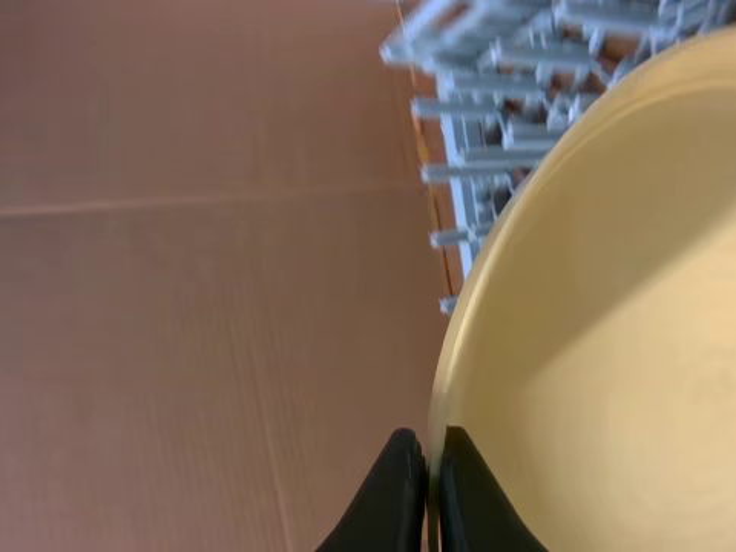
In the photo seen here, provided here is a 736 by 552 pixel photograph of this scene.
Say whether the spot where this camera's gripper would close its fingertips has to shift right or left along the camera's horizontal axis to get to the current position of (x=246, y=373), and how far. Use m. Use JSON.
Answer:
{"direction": "left", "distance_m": 0.118}

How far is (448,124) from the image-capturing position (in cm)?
46.0

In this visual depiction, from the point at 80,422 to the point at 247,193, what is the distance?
234 millimetres

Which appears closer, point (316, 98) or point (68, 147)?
point (68, 147)

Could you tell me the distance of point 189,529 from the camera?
434 mm

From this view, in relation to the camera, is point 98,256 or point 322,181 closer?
point 98,256

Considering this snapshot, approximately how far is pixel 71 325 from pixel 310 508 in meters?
0.261

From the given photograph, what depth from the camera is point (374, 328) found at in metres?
0.514

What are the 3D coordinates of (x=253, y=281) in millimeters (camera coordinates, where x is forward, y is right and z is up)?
(476, -105, -5)

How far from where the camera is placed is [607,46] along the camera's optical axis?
1.018 feet

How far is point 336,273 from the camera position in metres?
0.506

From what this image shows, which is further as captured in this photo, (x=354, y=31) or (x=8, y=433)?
(x=354, y=31)

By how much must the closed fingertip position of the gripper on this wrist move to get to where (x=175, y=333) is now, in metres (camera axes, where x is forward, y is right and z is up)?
(0.351, -0.173, -0.016)

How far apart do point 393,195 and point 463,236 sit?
149 millimetres

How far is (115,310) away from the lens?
432mm

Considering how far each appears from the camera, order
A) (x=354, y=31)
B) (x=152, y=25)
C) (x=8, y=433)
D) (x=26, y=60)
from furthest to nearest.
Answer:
(x=354, y=31), (x=152, y=25), (x=26, y=60), (x=8, y=433)

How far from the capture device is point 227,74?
488mm

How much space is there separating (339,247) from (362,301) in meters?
0.059

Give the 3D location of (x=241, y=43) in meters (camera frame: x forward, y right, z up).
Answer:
(0.496, -0.122, 0.226)

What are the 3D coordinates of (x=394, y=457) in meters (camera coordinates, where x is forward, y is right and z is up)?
(0.077, 0.004, -0.028)

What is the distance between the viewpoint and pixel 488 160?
1.284 feet

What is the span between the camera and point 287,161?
500mm

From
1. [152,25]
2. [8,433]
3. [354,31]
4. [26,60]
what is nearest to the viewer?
[8,433]

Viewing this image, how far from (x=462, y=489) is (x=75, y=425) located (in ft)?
1.416

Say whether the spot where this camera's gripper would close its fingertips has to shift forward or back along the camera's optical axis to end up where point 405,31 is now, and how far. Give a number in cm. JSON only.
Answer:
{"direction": "forward", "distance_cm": 29.9}

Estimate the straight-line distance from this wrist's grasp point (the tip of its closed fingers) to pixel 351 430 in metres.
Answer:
0.418

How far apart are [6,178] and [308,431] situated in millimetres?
323
